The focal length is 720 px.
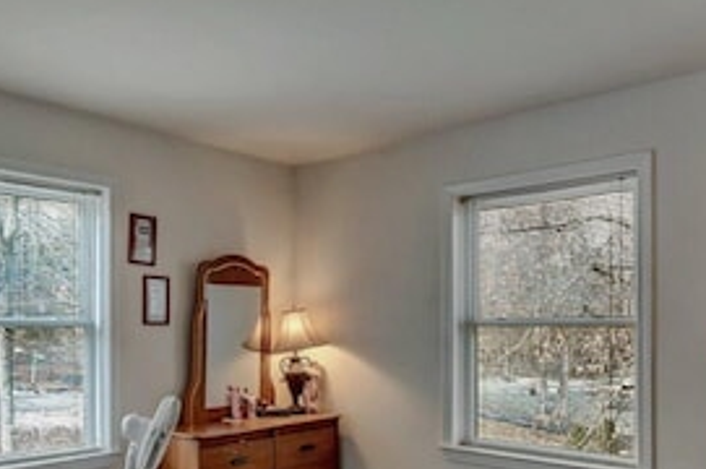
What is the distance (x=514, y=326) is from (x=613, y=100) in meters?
1.18

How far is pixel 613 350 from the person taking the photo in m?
3.66

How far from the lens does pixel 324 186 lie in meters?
4.77

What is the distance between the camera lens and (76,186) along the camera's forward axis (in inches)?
139

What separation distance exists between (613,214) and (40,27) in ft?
8.86

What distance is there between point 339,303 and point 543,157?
1473 millimetres

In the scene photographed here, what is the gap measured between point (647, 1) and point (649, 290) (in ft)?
4.33

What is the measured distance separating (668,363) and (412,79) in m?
1.69

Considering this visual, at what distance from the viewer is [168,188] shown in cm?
404

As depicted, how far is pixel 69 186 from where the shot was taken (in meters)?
3.51

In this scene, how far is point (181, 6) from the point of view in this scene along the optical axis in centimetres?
253

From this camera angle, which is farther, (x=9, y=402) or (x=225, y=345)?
(x=225, y=345)

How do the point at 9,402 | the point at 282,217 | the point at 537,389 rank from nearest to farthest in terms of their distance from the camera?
the point at 9,402
the point at 537,389
the point at 282,217

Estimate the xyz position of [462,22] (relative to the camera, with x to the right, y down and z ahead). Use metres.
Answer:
(0.36, -0.74, 2.82)

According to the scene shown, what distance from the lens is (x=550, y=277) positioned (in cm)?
390

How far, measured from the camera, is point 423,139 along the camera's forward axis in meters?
4.35

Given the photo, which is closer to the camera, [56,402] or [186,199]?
[56,402]

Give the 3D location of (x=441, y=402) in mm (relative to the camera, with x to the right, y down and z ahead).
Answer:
(474, 952, 4071)

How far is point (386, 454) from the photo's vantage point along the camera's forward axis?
167 inches

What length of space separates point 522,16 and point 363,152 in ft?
6.19

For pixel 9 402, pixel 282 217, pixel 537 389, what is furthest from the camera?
pixel 282 217

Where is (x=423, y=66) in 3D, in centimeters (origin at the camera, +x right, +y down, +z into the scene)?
(26, -68, 324)

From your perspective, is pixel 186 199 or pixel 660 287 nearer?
pixel 660 287
